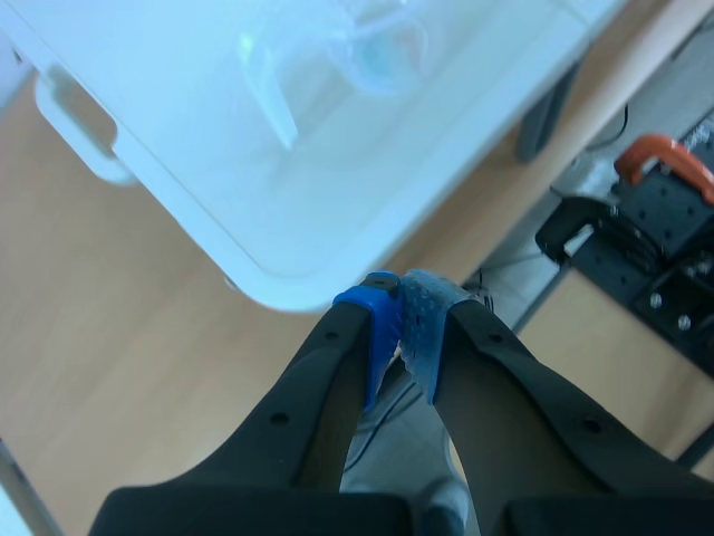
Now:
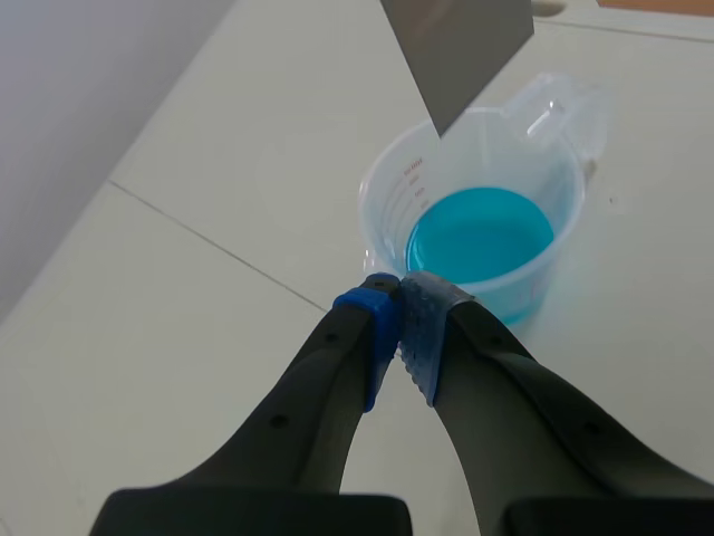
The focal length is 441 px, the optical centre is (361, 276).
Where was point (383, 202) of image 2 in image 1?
out of view
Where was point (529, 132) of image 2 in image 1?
out of view
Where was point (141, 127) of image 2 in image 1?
out of view
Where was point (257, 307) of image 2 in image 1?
out of view
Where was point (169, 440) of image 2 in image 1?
out of view
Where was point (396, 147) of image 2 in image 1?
out of view
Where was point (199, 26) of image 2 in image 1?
out of view
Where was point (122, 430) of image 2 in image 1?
out of view
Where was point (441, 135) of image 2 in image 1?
out of view
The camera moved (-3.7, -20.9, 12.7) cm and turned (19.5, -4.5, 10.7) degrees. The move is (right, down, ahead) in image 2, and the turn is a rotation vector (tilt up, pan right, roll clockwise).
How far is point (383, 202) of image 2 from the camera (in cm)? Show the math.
Match in image 1: out of view, so can't triangulate
Depth: about 21.9 cm
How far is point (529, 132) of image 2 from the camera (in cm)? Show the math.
Match in image 1: out of view, so can't triangulate
Depth: about 20.2 cm
